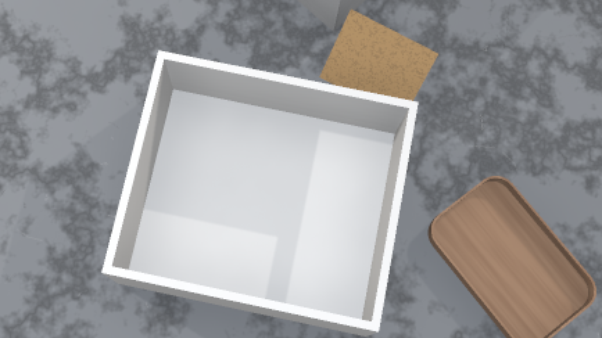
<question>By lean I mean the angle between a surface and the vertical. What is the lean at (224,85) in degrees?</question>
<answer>0°.</answer>
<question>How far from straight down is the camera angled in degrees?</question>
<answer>13°.</answer>
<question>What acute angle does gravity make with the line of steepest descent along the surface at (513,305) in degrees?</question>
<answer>90°.</answer>
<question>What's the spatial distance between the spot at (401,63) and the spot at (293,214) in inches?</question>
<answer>5 inches.</answer>
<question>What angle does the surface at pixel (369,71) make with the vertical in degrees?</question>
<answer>43°.</answer>
